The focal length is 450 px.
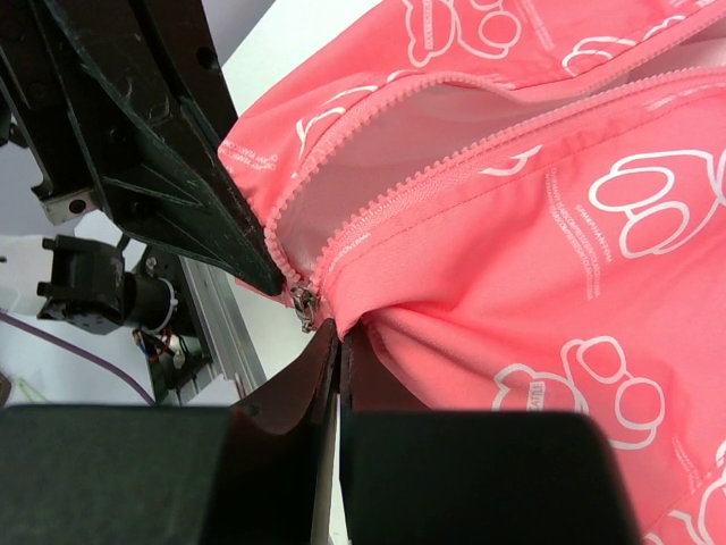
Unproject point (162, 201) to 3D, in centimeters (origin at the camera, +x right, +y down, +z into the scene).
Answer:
(-8.0, -3.1, 17.6)

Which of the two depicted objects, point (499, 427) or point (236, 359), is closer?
point (499, 427)

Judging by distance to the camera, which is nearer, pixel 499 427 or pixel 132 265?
pixel 499 427

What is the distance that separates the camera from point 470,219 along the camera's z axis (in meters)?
0.147

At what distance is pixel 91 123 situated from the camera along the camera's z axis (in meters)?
0.154

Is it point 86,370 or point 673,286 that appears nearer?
point 673,286

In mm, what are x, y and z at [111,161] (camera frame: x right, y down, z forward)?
(-95, -44, 165)

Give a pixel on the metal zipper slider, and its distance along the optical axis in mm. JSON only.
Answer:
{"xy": [303, 305], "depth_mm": 154}

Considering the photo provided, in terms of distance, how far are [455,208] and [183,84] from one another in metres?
0.101

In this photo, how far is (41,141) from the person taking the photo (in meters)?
0.161

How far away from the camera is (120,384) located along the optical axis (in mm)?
572

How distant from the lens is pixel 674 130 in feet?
0.576

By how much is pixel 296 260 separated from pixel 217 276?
0.400 m

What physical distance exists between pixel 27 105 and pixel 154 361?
0.449 meters

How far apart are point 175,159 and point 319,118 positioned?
0.167 feet

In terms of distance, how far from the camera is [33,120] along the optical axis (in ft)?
0.513

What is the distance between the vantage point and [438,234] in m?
0.142

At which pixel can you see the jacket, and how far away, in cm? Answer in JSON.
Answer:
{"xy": [534, 226], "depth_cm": 16.7}

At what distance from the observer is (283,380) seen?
92mm
